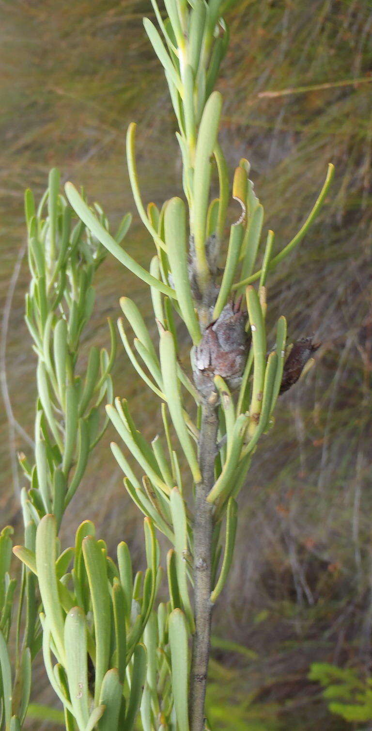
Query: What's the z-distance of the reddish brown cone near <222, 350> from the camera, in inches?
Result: Looks like 6.2 inches.
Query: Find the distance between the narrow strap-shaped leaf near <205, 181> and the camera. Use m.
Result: About 0.158 metres.
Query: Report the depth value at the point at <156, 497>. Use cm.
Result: That's 17.6 centimetres.
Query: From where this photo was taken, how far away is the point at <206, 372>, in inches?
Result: It's about 6.3 inches away.
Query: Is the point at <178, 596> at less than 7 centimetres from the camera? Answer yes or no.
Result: no
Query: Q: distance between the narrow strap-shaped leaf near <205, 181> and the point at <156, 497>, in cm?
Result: Estimated: 7.0 centimetres.
